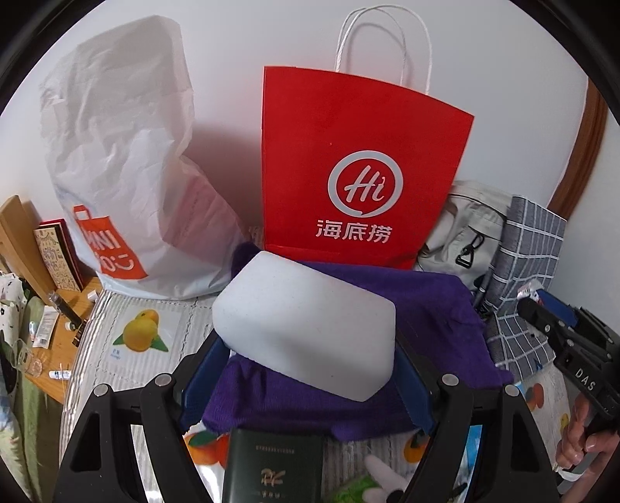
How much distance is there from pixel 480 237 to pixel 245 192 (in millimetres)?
385

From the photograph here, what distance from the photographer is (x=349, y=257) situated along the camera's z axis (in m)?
0.322

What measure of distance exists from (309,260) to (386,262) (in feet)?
0.369

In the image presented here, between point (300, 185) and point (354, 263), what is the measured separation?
139 millimetres

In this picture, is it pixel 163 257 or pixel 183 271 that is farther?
pixel 183 271

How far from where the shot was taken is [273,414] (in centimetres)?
20.7

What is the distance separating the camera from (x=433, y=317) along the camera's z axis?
1.021 feet

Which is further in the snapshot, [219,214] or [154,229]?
[219,214]

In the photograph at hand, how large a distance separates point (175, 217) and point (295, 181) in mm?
127

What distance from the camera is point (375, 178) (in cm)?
23.5

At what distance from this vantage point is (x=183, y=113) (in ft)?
0.481

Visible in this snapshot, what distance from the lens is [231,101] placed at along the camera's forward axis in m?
0.259

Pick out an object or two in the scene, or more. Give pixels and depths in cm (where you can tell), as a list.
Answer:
- red paper bag (360, 163): 22.3 cm
- white plastic bag (124, 163): 13.1 cm
- purple cloth (433, 310): 31.8 cm
- wooden table (57, 348)
- fruit-print cover (143, 332): 25.1 cm
- white foam block (306, 329): 8.6 cm

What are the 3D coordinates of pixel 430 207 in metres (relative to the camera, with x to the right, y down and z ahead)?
(0.155, -0.077, 0.262)

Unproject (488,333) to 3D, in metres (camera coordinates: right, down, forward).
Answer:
(0.283, 0.101, 0.281)

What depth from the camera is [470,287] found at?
346 millimetres

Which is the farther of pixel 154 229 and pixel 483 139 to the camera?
pixel 483 139

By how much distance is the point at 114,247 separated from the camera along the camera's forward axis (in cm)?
17.7
